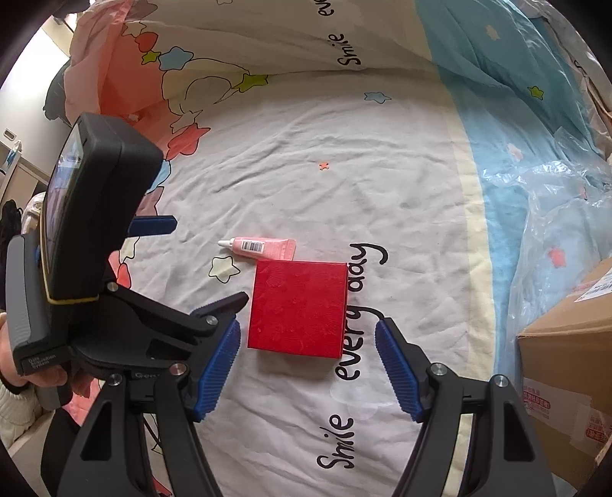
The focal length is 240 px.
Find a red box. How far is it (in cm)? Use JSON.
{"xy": [298, 307], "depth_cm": 16.1}
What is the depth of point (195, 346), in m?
0.11
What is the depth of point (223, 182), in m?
0.25
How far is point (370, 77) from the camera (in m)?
0.26
